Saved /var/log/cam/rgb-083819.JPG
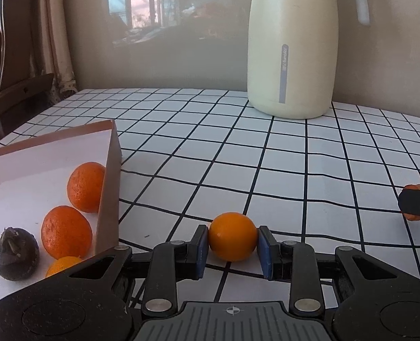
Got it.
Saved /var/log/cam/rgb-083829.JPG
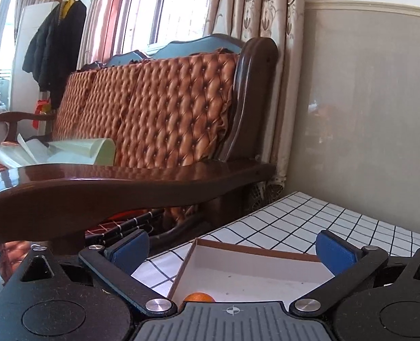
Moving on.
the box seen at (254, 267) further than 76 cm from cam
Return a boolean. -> False
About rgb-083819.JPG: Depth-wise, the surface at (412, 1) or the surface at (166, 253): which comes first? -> surface at (166, 253)
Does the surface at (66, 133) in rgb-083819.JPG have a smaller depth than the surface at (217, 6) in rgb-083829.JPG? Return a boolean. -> True
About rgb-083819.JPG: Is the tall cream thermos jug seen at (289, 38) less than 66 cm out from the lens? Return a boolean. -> True
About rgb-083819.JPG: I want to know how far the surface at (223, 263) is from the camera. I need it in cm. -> 15.8
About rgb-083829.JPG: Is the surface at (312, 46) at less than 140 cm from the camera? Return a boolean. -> True
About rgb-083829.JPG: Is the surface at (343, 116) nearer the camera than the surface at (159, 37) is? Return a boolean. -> True
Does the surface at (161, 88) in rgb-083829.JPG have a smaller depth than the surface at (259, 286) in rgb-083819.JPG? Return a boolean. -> False
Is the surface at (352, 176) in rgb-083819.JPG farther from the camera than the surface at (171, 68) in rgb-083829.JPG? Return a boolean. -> False
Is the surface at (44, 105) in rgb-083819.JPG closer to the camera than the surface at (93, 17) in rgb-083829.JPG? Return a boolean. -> True
